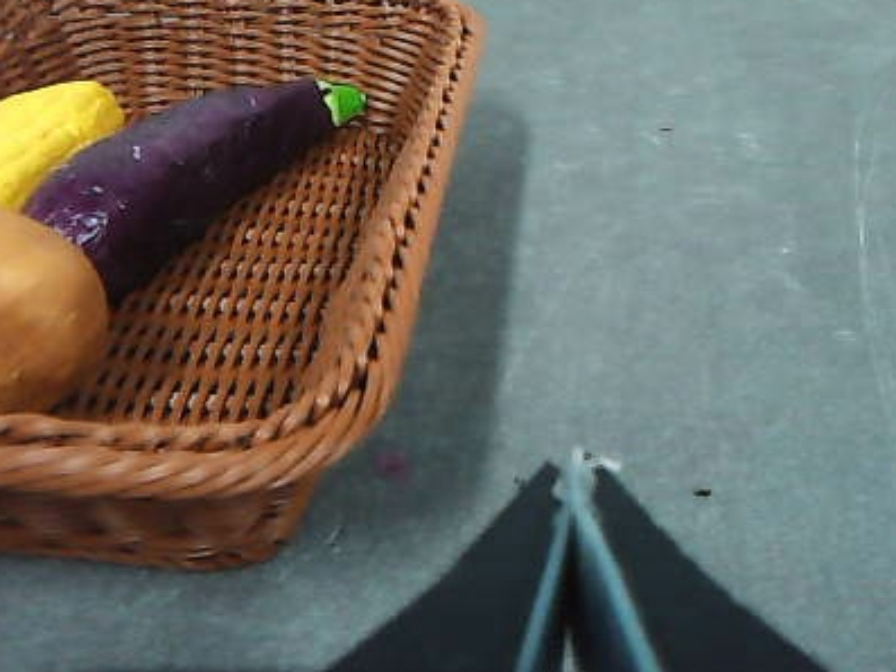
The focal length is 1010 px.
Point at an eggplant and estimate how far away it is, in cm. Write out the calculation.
Pixel: (138, 195)
Opposite edges: (160, 110), (233, 202)
Size in pixels = √((233 − 160)² + (202 − 110)²) = 117 px
Physical size ≈ 3.8 cm
Distance from the camera = focal length × physical size / size in pixels = 1010 × 3.8 / 117 = 32.8 cm
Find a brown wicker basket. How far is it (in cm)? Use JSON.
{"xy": [253, 364], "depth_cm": 30.8}
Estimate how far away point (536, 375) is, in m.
0.334
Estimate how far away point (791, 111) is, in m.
0.531
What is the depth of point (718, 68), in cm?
57.3
